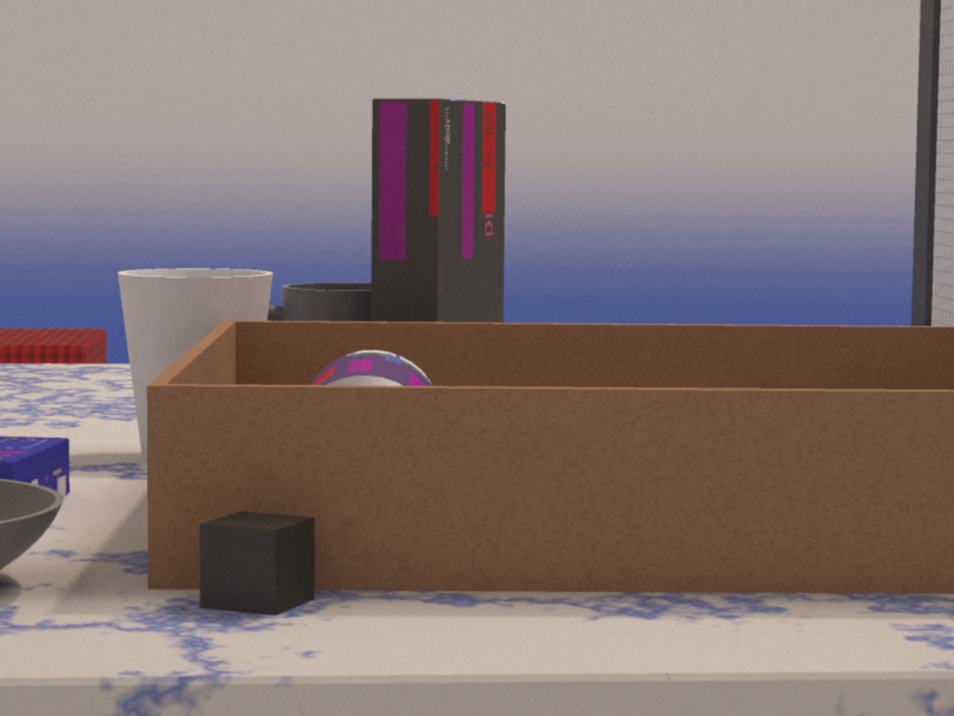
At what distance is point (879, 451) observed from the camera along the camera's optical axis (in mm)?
808

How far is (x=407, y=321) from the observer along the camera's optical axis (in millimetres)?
1139

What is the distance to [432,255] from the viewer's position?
113.0 cm

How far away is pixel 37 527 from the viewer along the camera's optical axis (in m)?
0.787

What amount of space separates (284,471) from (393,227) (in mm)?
351

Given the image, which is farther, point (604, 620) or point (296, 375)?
point (296, 375)

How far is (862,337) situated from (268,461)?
0.402 m

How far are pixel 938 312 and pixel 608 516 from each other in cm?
90.9

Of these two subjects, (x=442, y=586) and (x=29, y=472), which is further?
(x=29, y=472)

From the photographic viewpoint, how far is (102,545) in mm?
894

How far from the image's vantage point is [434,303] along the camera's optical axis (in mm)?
1132

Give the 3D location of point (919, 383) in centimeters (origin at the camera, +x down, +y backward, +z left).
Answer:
(1.3, -110.3, -22.1)

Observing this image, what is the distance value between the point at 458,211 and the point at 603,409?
0.366 metres

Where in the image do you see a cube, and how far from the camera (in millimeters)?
(257, 562), 766 millimeters

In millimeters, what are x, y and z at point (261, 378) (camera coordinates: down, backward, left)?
(10, -1096, 107)

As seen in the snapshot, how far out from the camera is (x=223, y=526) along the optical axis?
2.525 ft

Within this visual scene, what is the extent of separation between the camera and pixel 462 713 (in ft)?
2.236
